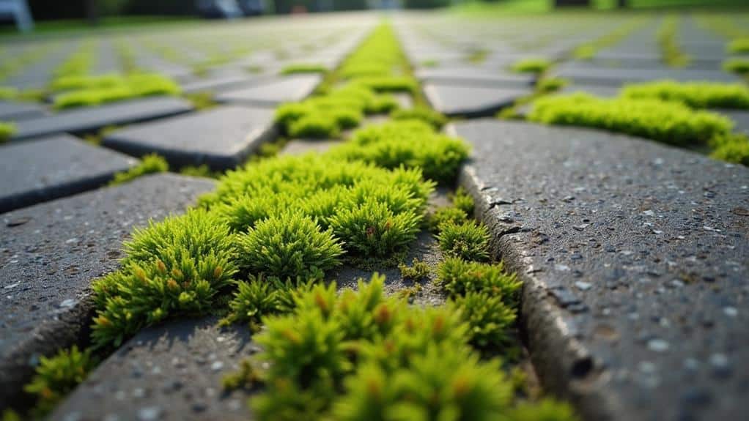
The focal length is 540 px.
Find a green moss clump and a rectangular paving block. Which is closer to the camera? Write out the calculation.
Green moss clump: at (633, 117), depth ~ 30.8 cm
Rectangular paving block: at (639, 75), depth ~ 47.2 cm
Depths: 30.8 < 47.2
Closer: green moss clump
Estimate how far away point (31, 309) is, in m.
0.185
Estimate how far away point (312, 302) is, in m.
0.177
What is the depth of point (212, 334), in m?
0.180
